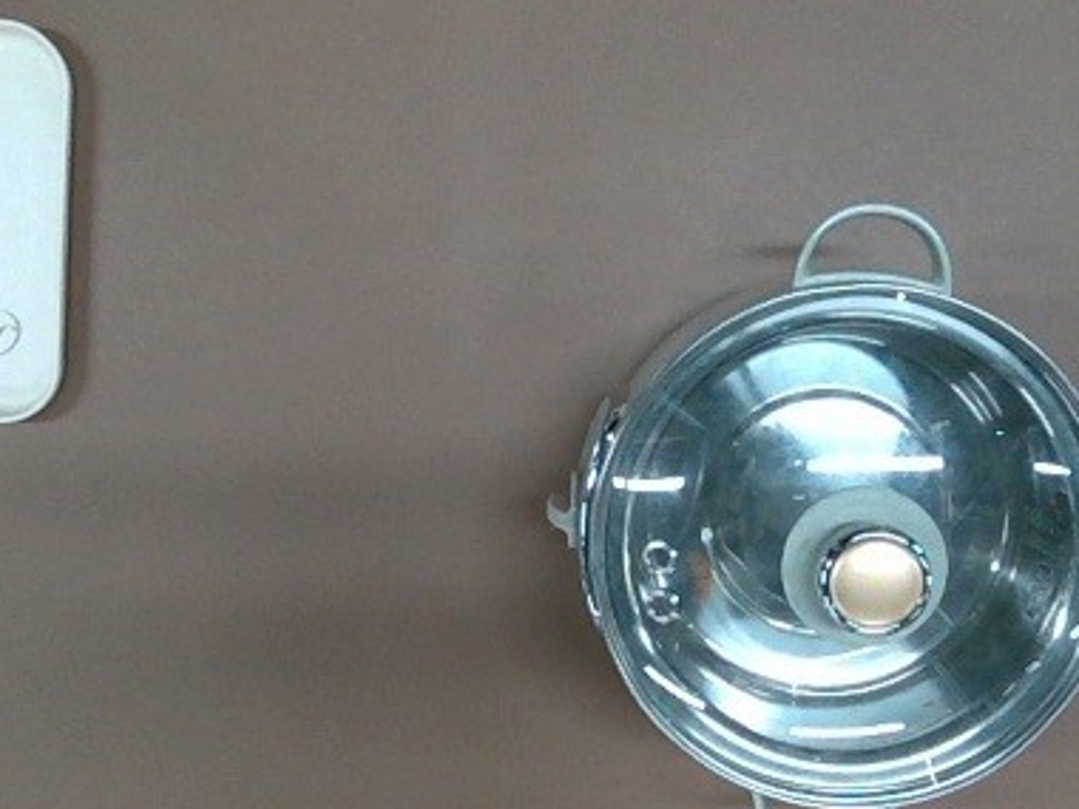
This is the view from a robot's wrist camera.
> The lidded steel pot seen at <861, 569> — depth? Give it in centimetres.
approx. 44.4 cm
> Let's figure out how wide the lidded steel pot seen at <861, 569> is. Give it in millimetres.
approx. 242 mm
